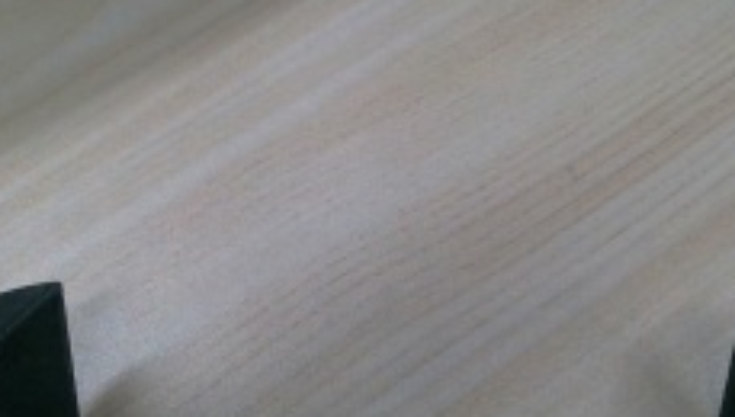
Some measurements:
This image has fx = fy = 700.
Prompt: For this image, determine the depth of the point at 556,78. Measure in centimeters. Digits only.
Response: 18.3

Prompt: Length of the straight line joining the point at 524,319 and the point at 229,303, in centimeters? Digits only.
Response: 6.3

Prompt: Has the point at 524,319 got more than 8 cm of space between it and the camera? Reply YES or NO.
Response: YES

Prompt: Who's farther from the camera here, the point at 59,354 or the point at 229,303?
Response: point at 229,303

